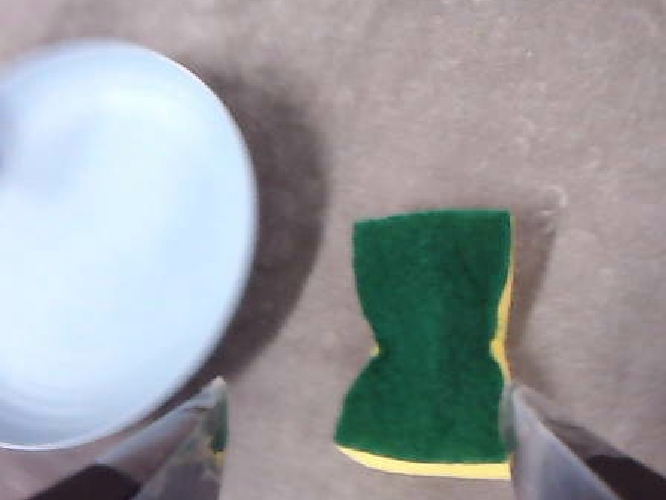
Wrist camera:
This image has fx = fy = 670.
Compute the depth of the cloth @ x=431, y=338 in camera coordinates.
Answer: 25.6 cm from the camera.
Given pixel x=257, y=197 and pixel x=590, y=438, return the one closer to the camera.
Answer: The closer one is pixel x=590, y=438.
Please report the distance between the lens and pixel x=512, y=24.
Answer: It's 33.6 cm away.
